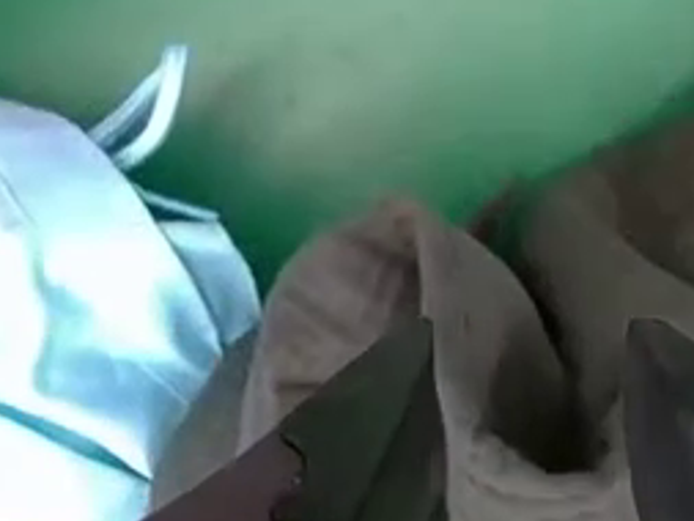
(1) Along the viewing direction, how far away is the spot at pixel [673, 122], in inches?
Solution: ~10.6 inches
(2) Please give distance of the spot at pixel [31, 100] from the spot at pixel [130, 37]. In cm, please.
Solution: ~3.9 centimetres
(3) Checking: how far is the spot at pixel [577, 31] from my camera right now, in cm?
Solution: ~26.9 centimetres
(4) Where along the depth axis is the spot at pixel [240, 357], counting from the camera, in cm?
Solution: ~22.1 centimetres
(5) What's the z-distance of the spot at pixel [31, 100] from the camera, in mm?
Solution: ~291 millimetres
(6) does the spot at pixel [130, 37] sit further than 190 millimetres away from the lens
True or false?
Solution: True
